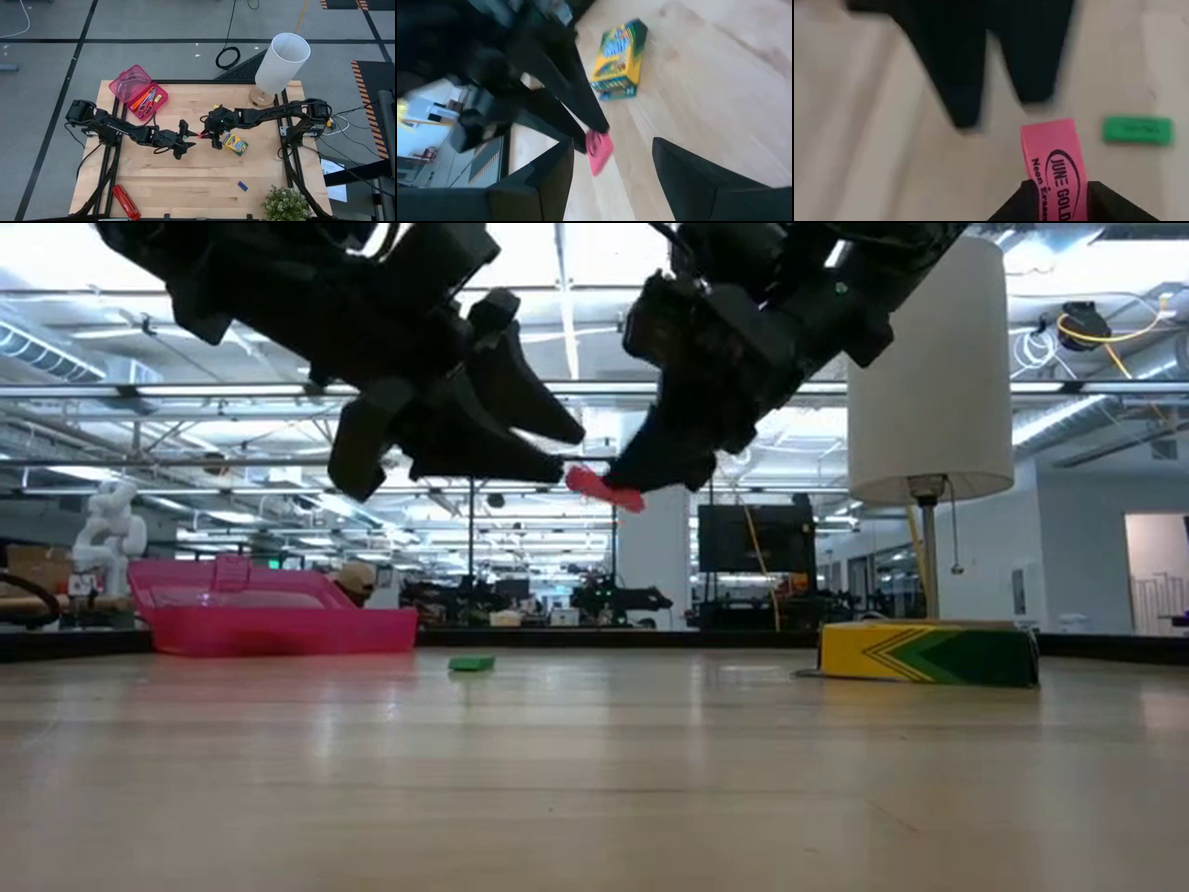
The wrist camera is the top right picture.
**How far is the pink eraser seen at [1053, 179] from where the picture was taken?
[1] 10.1 cm
[2] 4.6 cm
[3] 1.0 cm
[4] 2.1 cm**
1

**Let me know the depth of point [989, 183].
[1] 47.4 cm
[2] 97.0 cm
[3] 23.2 cm
[4] 11.3 cm**
3

**Which one is more in the foreground, point [853, 205] or point [1089, 184]?
[1] point [1089, 184]
[2] point [853, 205]**
1

**How long would a straight line from point [855, 163] to the pink eraser seen at [1053, 179] be?
[1] 69.8 cm
[2] 21.4 cm
[3] 126.2 cm
[4] 38.6 cm**
2

**What's the z-distance of point [1074, 53] from the camera?
[1] 16.8 cm
[2] 27.9 cm**
2

**From this vantage point, how far off is point [1096, 206]?
[1] 4.6 cm
[2] 1.4 cm
[3] 2.5 cm
[4] 8.4 cm**
4

**How far is point [1176, 220] from where the picture was taken?
[1] 12.0 cm
[2] 5.1 cm
[3] 7.8 cm
[4] 18.5 cm**
4

